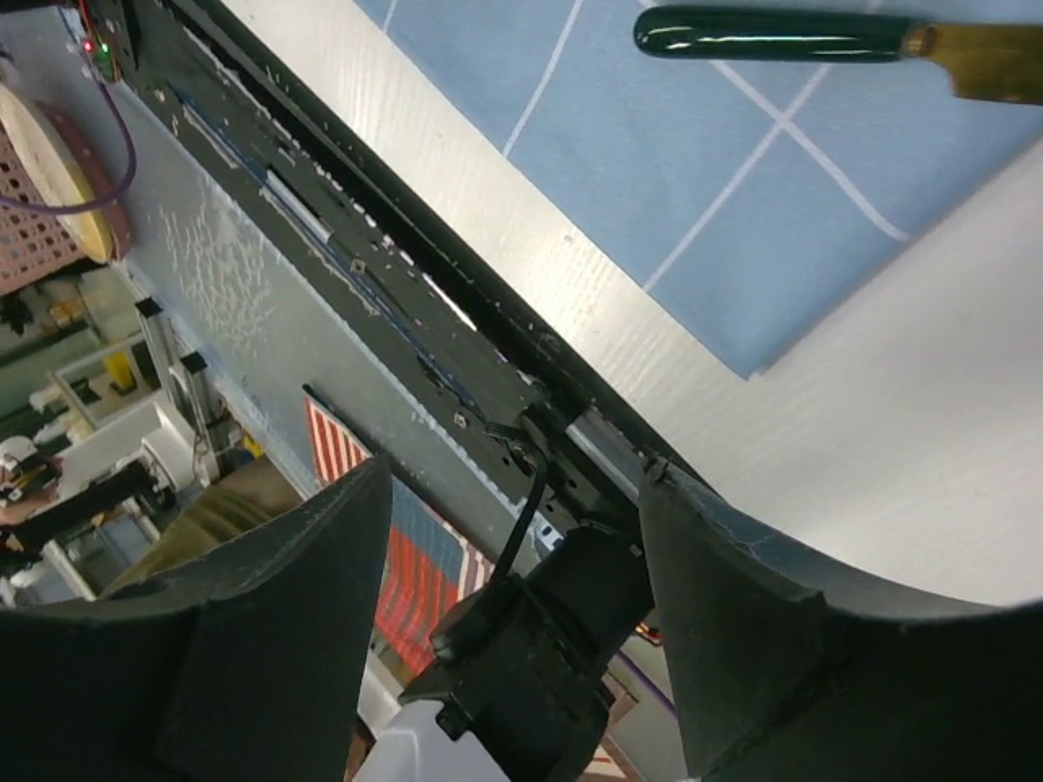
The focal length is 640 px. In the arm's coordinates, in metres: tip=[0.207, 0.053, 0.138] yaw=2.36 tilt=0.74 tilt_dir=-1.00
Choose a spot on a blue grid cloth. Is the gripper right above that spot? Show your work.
Blue grid cloth: at (752, 188)
Going straight down, the gripper lands at: (754, 262)
Offset right in the picture ≈ -0.008 m
Offset up in the picture ≈ 0.024 m
Picture right, in the arm's axes = (cos(yaw), sin(yaw)) = (cos(2.36), sin(2.36)) = (-0.710, 0.704)
Picture up, in the arm's axes = (-sin(yaw), cos(yaw)) = (-0.704, -0.710)
Move = offset right × picture right + offset up × picture up = -0.008 × (-0.710, 0.704) + 0.024 × (-0.704, -0.710) = (-0.011, -0.023) m
Goal = tip + move = (0.207, 0.053) + (-0.011, -0.023) = (0.196, 0.030) m
Length of the move = √((-0.011)² + (-0.023)²) = 0.025 m
Lined up (within 0.02 m)? 0.025 ≥ 0.02, so no
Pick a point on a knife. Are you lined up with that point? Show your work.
Knife: at (994, 61)
Going straight down, the gripper lands at: (754, 262)
Offset right in the picture ≈ 0.043 m
Offset up in the picture ≈ 0.072 m
Picture right, in the arm's axes = (cos(yaw), sin(yaw)) = (cos(2.36), sin(2.36)) = (-0.710, 0.704)
Picture up, in the arm's axes = (-sin(yaw), cos(yaw)) = (-0.704, -0.710)
Move = offset right × picture right + offset up × picture up = 0.043 × (-0.710, 0.704) + 0.072 × (-0.704, -0.710) = (-0.081, -0.021) m
Goal = tip + move = (0.207, 0.053) + (-0.081, -0.021) = (0.126, 0.032) m
Length of the move = √((-0.081)² + (-0.021)²) = 0.084 m
Lined up (within 0.02 m)? 0.084 ≥ 0.02, so no
